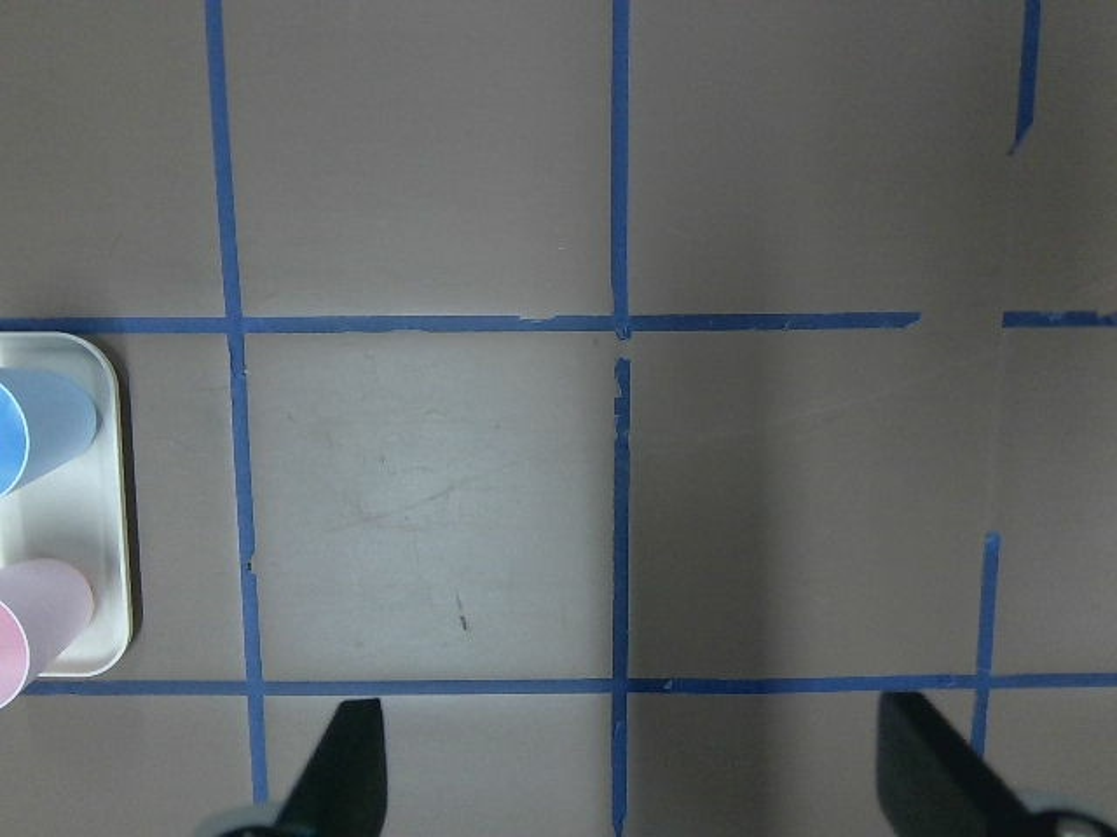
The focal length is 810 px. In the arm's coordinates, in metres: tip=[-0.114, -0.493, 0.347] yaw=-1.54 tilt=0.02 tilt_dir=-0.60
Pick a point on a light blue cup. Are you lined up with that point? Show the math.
Light blue cup: pixel (47, 417)
Spot straight below the gripper: (580, 457)
Offset right in the image ≈ -0.295 m
Offset up in the image ≈ 0.039 m
Image right, in the arm's axes = (cos(yaw), sin(yaw)) = (cos(-1.54), sin(-1.54)) = (0.031, -1.000)
Image up, in the arm's axes = (-sin(yaw), cos(yaw)) = (1.000, 0.031)
Move = offset right * image right + offset up * image up = -0.295 * (0.031, -1.000) + 0.039 * (1.000, 0.031) = (0.030, 0.296) m
New position = tip + move = (-0.114, -0.493) + (0.030, 0.296) = (-0.084, -0.197) m
Length of the move = sqrt(0.030^2 + 0.296^2) = 0.298 m
Lined up (within 0.02 m)? 0.298 >= 0.02, so no
